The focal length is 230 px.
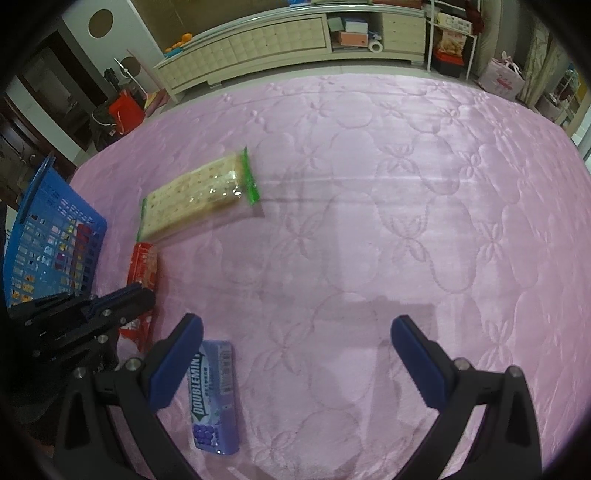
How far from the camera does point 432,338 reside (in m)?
0.11

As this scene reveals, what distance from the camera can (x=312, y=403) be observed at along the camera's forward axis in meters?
0.11

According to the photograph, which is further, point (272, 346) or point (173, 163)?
point (173, 163)

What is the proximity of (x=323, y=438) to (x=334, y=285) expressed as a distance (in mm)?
99

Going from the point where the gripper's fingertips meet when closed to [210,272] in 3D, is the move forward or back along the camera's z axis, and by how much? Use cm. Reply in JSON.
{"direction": "forward", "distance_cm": 2.8}

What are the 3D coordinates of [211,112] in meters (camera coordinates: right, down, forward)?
(-0.112, -0.183, 0.243)

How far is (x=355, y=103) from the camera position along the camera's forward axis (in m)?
0.19

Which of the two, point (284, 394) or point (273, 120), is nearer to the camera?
point (284, 394)

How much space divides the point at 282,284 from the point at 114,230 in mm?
223

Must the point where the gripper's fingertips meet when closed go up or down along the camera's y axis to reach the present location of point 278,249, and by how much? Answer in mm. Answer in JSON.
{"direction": "up", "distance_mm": 37}

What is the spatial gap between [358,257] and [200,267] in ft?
0.38

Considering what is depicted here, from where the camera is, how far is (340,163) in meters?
0.17

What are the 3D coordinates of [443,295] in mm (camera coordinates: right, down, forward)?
(92, 28, 119)

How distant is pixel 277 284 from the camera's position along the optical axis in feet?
0.47

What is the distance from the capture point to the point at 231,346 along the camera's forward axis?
0.13 metres

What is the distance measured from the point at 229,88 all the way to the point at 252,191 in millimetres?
1342

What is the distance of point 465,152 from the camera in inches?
5.88

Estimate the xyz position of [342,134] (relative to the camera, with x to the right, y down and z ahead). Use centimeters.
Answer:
(4.1, -10.4, 18.0)

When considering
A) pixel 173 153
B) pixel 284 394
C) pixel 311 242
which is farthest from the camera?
pixel 173 153

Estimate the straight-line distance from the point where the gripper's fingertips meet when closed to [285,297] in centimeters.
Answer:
1.5

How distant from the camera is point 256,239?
0.16 meters

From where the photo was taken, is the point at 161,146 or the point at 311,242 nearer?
the point at 311,242

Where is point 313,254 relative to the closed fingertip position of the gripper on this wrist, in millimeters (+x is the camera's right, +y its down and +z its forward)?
(10, -34, 17)

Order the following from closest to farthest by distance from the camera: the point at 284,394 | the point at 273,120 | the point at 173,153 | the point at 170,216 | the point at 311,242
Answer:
the point at 284,394
the point at 311,242
the point at 170,216
the point at 273,120
the point at 173,153

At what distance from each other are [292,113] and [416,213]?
6.33 inches

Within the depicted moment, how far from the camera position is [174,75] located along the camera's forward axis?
0.96 metres

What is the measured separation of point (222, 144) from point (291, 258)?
149 mm
